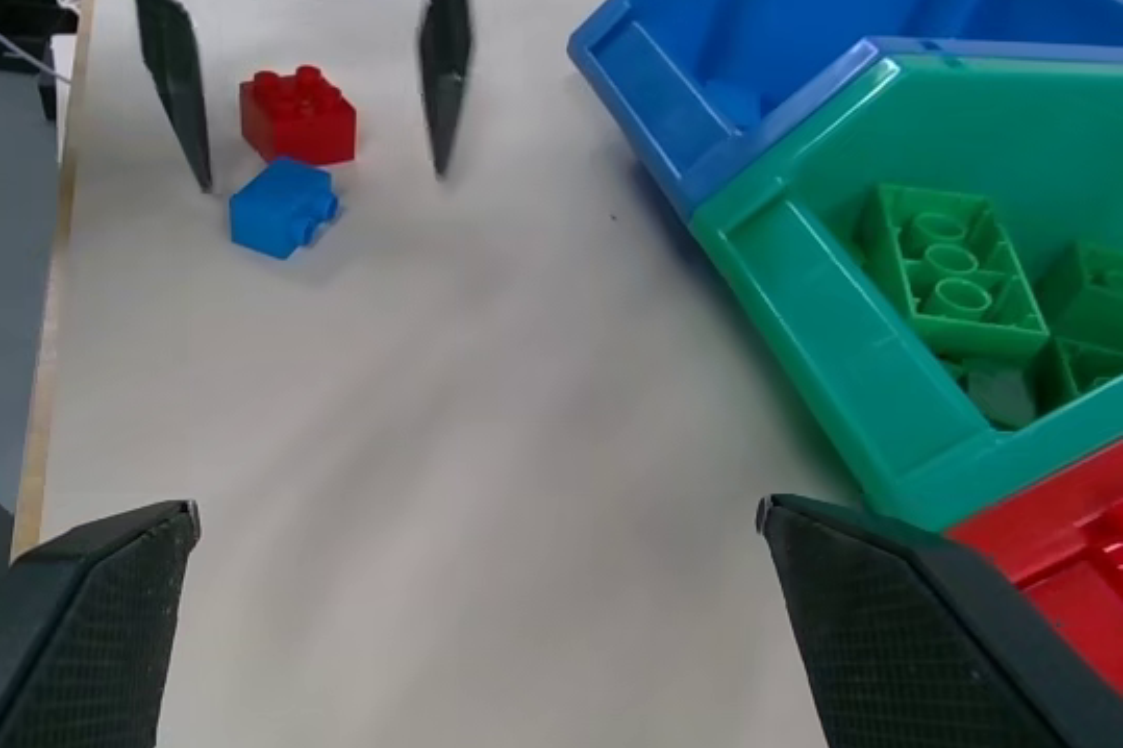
The longest measurement of the blue block @ (278, 211) is around 3.6 cm.
To fit around the blue block @ (278, 211), the fingers should spread 2.5 cm.
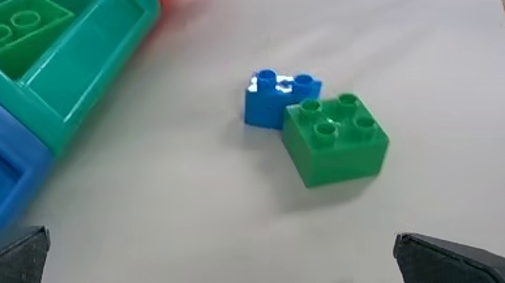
To fit around the green block @ (336, 142), the fingers should spread 3.9 cm.
